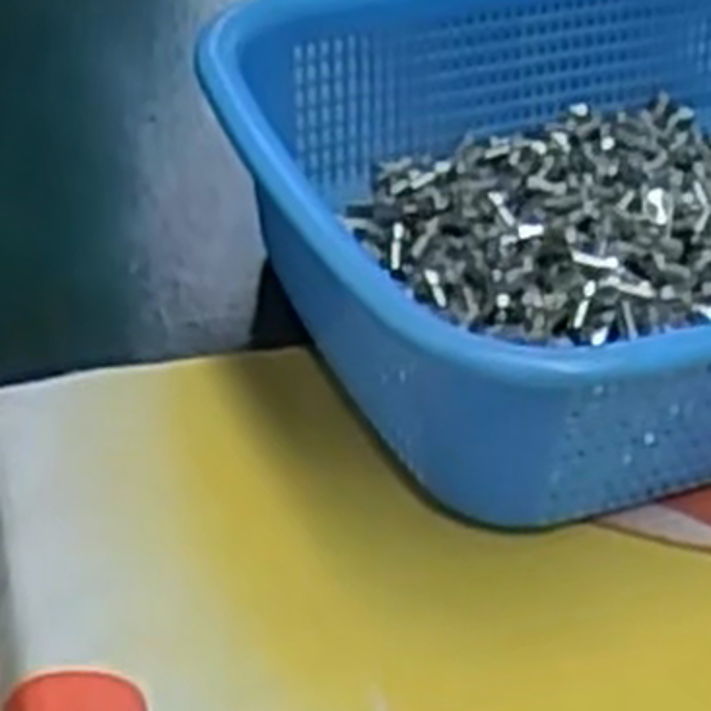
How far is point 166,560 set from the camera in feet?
1.311

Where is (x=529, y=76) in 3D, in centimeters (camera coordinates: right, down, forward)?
(6.0, -9.6, 52.9)

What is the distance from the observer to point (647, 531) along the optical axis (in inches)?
15.94

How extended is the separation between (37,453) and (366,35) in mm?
167

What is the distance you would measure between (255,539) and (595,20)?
228 millimetres

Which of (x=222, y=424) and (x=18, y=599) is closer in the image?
(x=18, y=599)

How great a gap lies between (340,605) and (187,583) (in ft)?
0.126

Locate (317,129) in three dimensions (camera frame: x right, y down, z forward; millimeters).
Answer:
(-13, -74, 508)

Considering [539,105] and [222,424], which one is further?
[539,105]

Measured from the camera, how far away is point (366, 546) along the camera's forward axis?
40.0 cm

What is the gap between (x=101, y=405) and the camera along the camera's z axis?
17.59 inches

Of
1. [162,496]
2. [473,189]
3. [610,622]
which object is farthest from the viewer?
[473,189]

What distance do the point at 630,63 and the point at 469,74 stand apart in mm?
62

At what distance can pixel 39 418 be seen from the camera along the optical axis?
1.448 ft

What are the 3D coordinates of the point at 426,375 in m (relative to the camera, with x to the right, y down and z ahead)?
(0.017, 0.005, 0.376)

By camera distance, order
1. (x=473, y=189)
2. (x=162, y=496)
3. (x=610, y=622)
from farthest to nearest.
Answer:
(x=473, y=189) → (x=162, y=496) → (x=610, y=622)

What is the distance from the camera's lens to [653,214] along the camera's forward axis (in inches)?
18.49

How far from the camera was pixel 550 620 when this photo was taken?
380 millimetres

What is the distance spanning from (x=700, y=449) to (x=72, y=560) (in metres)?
0.159

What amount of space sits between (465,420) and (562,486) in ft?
0.103

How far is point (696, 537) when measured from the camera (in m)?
0.401

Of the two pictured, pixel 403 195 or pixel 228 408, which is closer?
pixel 228 408

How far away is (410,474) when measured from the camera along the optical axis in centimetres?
40.8
